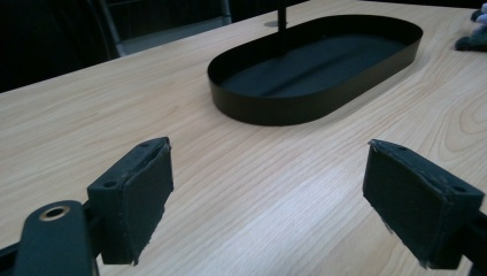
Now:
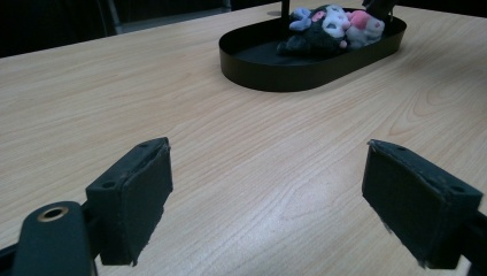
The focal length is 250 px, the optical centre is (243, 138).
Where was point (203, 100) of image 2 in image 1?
[191, 142]
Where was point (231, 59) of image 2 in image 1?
[219, 90]
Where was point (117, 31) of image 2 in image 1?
[118, 50]
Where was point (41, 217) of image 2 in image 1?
on the gripper
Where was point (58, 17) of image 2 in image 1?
[59, 41]
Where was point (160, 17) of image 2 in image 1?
[160, 31]
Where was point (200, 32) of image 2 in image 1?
[192, 53]
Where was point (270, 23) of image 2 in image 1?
[266, 39]
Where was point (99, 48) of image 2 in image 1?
[84, 80]
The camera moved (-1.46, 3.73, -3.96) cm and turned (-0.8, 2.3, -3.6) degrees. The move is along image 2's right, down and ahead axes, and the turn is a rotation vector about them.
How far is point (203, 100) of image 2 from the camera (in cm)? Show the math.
In image 1: (191, 142)
Lens distortion: small
Without the rotation = (191, 142) rotated by (0.8, -2.3, 3.6) degrees = (180, 135)
Disparity in y = 135 - 100 = 35 px
Pixels from centre = 135 - 138 = -3 px
Depth = (focal length × move down - pixels from centre × move ahead) / disparity = (250 × 3.73 - (-3) × (-3.96)) / 35 = (932.5 - 11.88) / 35 = 920.62 / 35 = 26.3 cm
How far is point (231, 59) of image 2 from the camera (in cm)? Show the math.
In image 1: (219, 90)
Lens distortion: small
Without the rotation = (219, 90) rotated by (0.8, -2.3, 3.6) degrees = (212, 84)
Disparity in y = 84 - 59 = 25 px
Pixels from centre = 84 - 138 = -54 px
Depth = (focal length × move down - pixels from centre × move ahead) / disparity = (250 × 3.73 - (-54) × (-3.96)) / 25 = (932.5 - 213.84) / 25 = 718.66 / 25 = 28.7 cm
